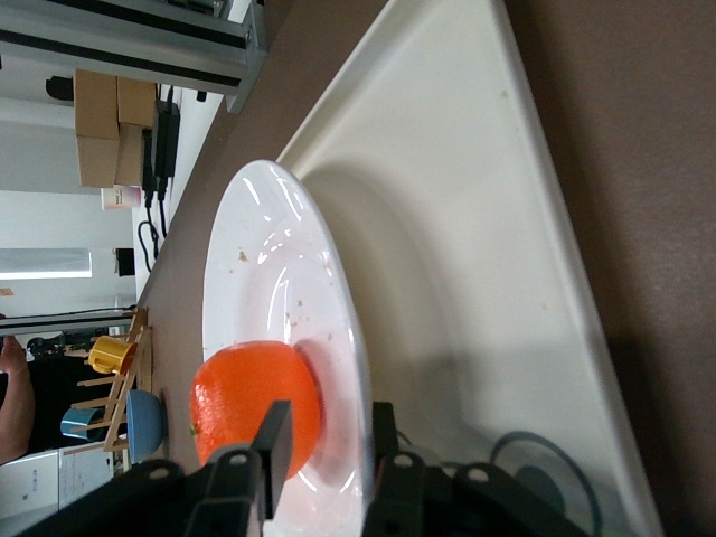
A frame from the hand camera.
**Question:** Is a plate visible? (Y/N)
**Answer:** Y

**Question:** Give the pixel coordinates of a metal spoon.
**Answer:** metal spoon not visible

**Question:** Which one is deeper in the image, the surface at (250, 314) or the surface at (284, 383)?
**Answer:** surface at (250, 314)

